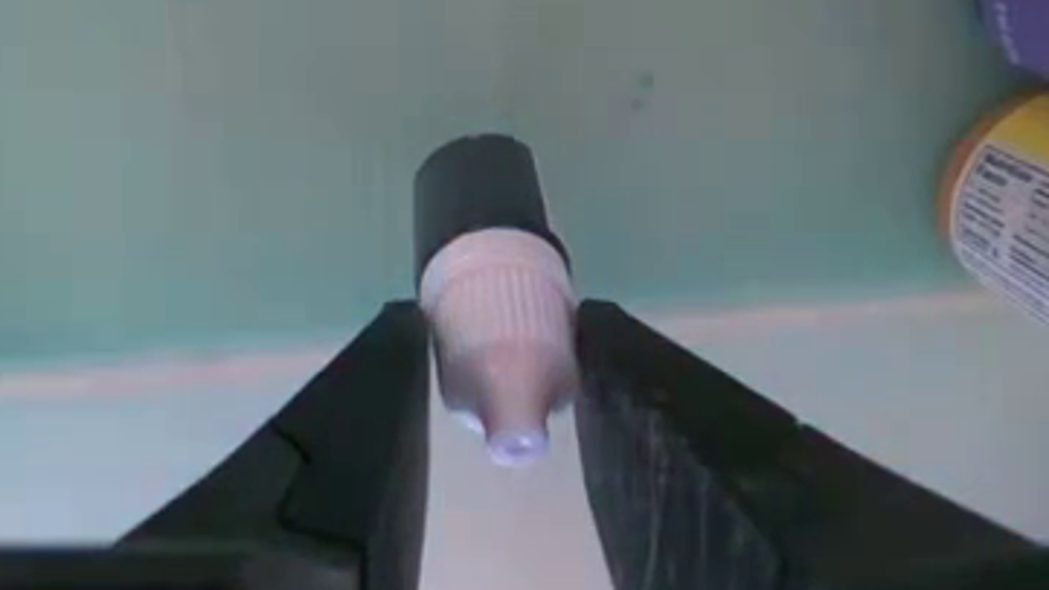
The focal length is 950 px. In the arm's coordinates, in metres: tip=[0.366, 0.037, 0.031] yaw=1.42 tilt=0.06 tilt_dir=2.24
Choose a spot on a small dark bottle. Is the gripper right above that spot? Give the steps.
Small dark bottle: pixel (483, 268)
Spot straight below the gripper: (487, 356)
Error right in the image ≈ -0.001 m
Error up in the image ≈ 0.012 m
Image right, in the arm's axes = (cos(yaw), sin(yaw)) = (cos(1.42), sin(1.42)) = (0.150, 0.989)
Image up, in the arm's axes = (-sin(yaw), cos(yaw)) = (-0.989, 0.150)
Move = error right · image right + error up · image up = -0.001 · (0.150, 0.989) + 0.012 · (-0.989, 0.150) = (-0.012, 0.001) m
Target = tip + move = (0.366, 0.037) + (-0.012, 0.001) = (0.354, 0.038) m
Length of the move = √((-0.012)² + 0.001²) = 0.012 m
Lined up (within 0.02 m)? 0.012 < 0.02, so yes
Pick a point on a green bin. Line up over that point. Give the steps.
Green bin: pixel (50, 21)
Spot straight below the gripper: (487, 356)
Error right in the image ≈ -0.058 m
Error up in the image ≈ 0.033 m
Image right, in the arm's axes = (cos(yaw), sin(yaw)) = (cos(1.42), sin(1.42)) = (0.150, 0.989)
Image up, in the arm's axes = (-sin(yaw), cos(yaw)) = (-0.989, 0.150)
Move = error right · image right + error up · image up = -0.058 · (0.150, 0.989) + 0.033 · (-0.989, 0.150) = (-0.041, -0.052) m
Target = tip + move = (0.366, 0.037) + (-0.041, -0.052) = (0.325, -0.015) m
Length of the move = √((-0.041)² + (-0.052)²) = 0.066 m
Lined up to begin with (within 0.02 m)? 0.066 ≥ 0.02, so no
